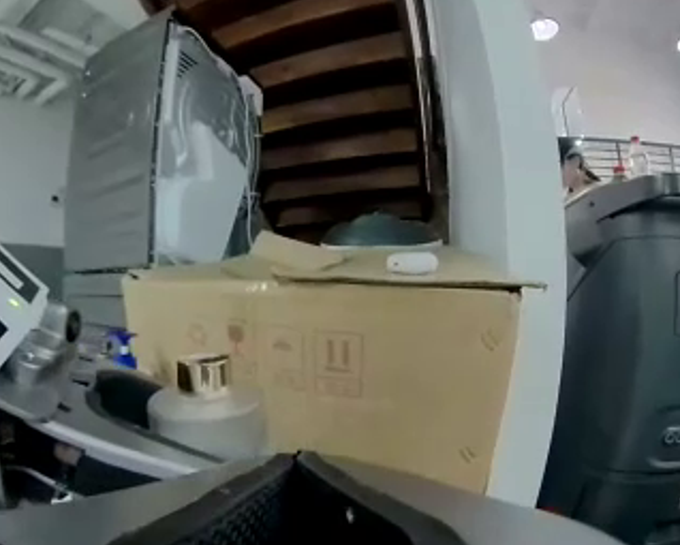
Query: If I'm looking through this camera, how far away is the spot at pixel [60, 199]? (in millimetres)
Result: 1960
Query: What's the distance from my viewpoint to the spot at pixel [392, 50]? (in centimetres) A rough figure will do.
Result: 148
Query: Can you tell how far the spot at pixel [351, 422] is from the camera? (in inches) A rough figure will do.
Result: 13
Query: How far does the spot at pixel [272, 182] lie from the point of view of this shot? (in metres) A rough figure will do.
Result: 2.42
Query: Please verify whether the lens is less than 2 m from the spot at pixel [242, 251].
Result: Yes.
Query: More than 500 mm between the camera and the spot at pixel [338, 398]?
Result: No.
